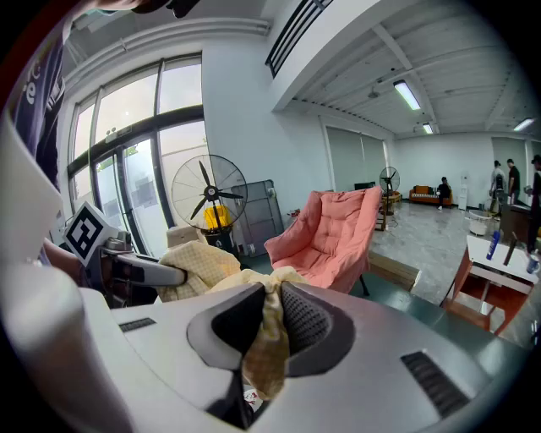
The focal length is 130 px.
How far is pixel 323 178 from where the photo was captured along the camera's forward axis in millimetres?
2680

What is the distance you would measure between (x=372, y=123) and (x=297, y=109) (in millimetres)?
3055

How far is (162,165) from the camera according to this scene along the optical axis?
1828 millimetres

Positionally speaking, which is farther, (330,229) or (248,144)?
(248,144)

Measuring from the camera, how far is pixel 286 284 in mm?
99

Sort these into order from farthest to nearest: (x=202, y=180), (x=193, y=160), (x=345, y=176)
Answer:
(x=345, y=176)
(x=202, y=180)
(x=193, y=160)

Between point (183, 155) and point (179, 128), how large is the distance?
54.9cm

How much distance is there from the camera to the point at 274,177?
224.2 cm

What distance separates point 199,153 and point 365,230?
266.5cm

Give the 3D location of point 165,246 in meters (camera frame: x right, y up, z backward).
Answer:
(-2.085, -0.583, -2.039)

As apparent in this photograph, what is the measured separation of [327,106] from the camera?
2312 mm

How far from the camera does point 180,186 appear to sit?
1.23m

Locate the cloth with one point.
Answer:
[269, 338]

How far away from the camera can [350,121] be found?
8.791 feet

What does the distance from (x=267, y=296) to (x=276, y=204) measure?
2.03 m

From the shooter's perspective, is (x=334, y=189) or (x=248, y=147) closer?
(x=248, y=147)

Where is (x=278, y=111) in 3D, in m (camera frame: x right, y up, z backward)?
(0.120, 2.036, -2.064)

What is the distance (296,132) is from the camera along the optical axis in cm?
227.3

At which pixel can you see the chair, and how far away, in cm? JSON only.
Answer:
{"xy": [330, 230], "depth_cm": 102.5}
